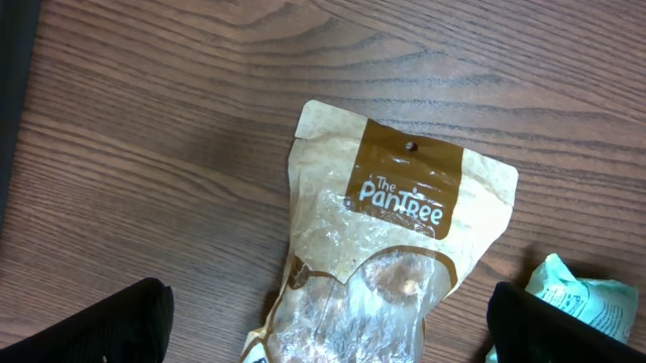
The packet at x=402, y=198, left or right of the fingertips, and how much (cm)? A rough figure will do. Should be 5 centimetres to the right.
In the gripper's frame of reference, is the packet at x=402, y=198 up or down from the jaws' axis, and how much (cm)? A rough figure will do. The gripper should go 3 centimetres down.
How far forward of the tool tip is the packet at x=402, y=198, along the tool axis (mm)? 110 millimetres in the pointing direction.
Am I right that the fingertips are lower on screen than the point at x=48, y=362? No.
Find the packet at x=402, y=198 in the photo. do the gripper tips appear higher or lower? The gripper tips are lower in the photo.
